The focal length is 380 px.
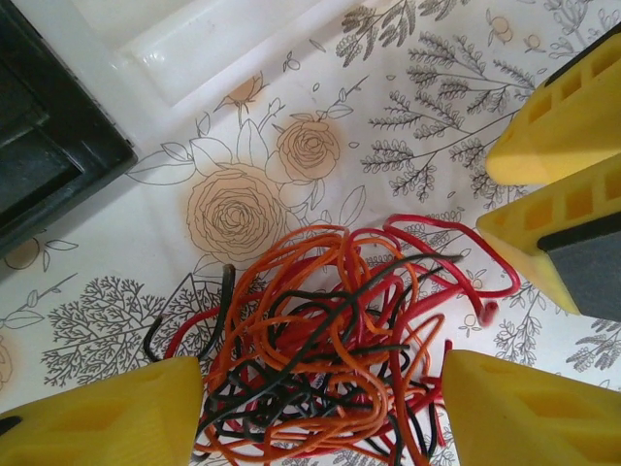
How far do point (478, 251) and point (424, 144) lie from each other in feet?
0.183

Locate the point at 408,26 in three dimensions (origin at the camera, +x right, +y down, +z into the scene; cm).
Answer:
(4.4, -9.7, 17.7)

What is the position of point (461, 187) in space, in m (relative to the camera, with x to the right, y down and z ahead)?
(0.069, -0.021, 0.175)

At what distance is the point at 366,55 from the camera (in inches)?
6.73

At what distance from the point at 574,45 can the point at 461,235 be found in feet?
0.408

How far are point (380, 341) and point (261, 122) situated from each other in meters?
0.099

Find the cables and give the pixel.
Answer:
(330, 340)

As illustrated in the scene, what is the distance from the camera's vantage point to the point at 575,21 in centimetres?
19.8

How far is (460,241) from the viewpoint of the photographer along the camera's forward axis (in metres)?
0.173

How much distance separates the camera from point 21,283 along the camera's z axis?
13.4 centimetres

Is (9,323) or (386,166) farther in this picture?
(386,166)

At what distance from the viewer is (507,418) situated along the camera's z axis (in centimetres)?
6.1

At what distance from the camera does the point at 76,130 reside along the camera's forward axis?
101mm

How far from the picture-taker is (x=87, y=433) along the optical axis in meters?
0.060

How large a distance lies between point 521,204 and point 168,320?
131 millimetres

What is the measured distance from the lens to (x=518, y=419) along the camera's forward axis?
60 millimetres

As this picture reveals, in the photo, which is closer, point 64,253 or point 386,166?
point 64,253

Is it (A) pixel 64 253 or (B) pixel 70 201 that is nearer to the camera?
(B) pixel 70 201
